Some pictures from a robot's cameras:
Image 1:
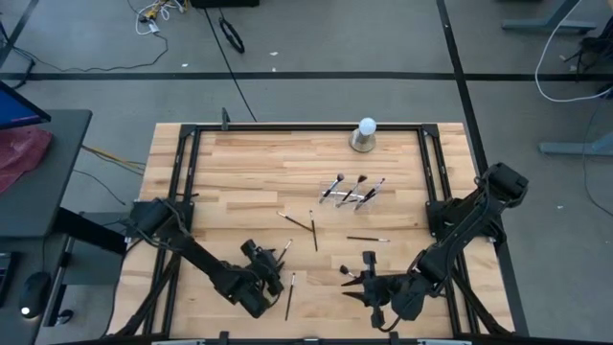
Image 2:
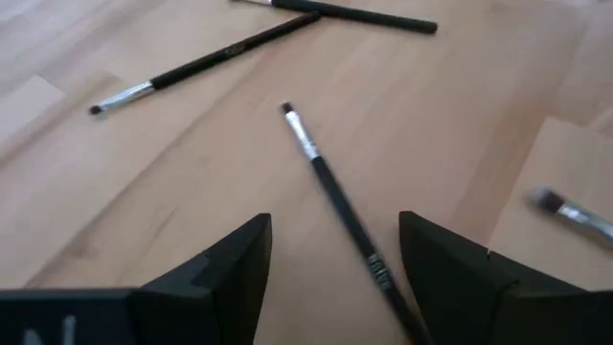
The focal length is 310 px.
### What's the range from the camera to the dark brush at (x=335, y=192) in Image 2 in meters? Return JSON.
{"estimate_m": 0.113}

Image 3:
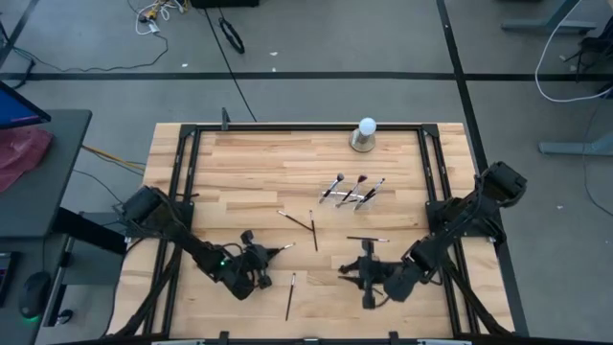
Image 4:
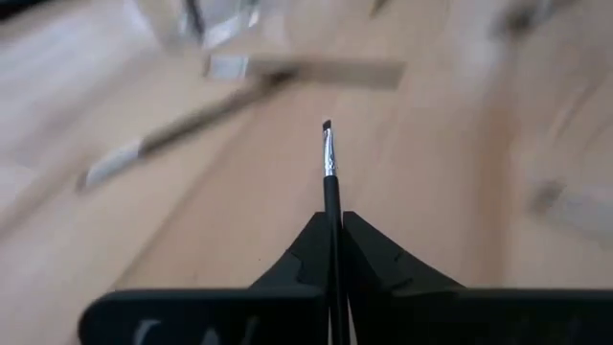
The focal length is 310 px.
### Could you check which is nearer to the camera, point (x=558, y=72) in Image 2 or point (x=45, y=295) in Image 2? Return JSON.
{"estimate": "point (x=45, y=295) in Image 2"}

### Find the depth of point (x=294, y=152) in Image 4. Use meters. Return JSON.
{"estimate_m": 0.165}

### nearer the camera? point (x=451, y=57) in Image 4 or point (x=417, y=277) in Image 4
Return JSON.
{"estimate": "point (x=417, y=277) in Image 4"}

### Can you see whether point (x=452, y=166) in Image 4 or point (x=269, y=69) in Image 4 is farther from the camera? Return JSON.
{"estimate": "point (x=269, y=69) in Image 4"}

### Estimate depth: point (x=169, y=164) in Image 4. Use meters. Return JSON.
{"estimate_m": 0.170}

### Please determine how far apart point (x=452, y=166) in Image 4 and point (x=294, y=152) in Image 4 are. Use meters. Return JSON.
{"estimate_m": 0.078}

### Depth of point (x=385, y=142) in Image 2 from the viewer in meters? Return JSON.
{"estimate_m": 0.121}

